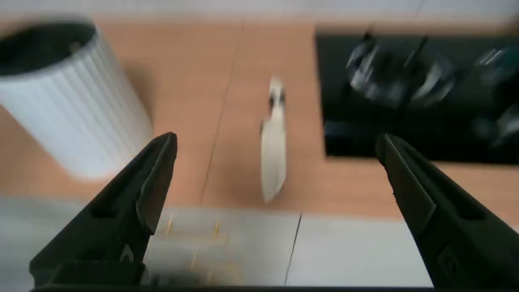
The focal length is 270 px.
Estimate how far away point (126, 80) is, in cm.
40.5
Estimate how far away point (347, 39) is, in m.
0.690
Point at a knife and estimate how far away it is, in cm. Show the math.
Pixel: (274, 146)
Opposite edges: (261, 140), (285, 140)
Apparent span = 285 - 261 = 24 px
Real span: about 4.4 cm
Depth = focal length * real span / apparent span = 270 * 4.4 / 24 = 49.5 cm
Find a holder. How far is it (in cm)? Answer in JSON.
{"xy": [69, 102], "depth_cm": 32.4}
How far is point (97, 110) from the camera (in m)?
0.356
